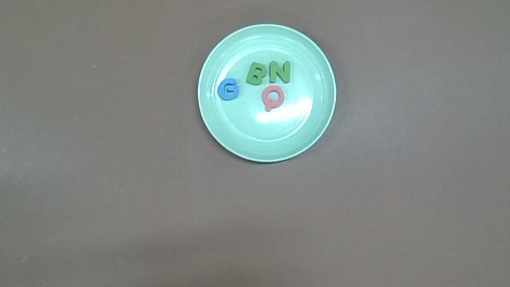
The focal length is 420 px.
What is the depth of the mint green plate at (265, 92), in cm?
60.8
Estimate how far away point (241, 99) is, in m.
0.62
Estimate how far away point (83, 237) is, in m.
0.62
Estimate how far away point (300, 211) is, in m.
0.63
